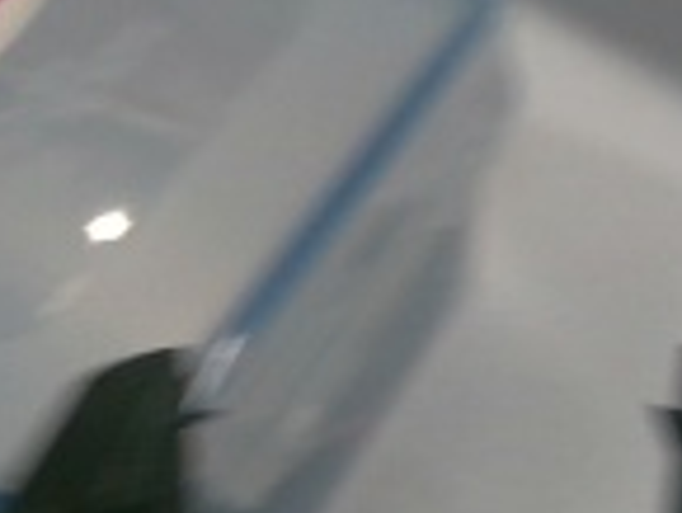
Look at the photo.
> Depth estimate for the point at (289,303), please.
By my estimate, the point at (289,303) is 134 millimetres from the camera.
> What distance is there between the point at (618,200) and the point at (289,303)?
A straight line from the point at (618,200) to the point at (289,303) would be 117 millimetres long.
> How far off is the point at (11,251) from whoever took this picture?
Looking through the camera, the point at (11,251) is about 141 millimetres away.
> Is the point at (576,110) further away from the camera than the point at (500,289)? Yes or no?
yes
